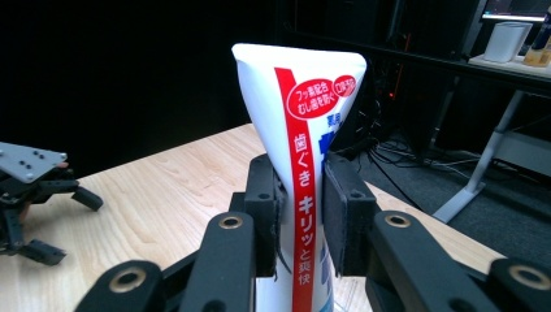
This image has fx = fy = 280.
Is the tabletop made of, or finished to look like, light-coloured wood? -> Yes, the tabletop has a light wood look.
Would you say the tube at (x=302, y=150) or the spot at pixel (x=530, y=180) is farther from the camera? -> The spot at pixel (x=530, y=180) lies farther out.
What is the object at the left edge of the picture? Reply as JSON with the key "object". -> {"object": "black and grey robot gripper"}
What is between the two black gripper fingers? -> A white tube with a red stripe and Japanese writing is between the gripper fingers.
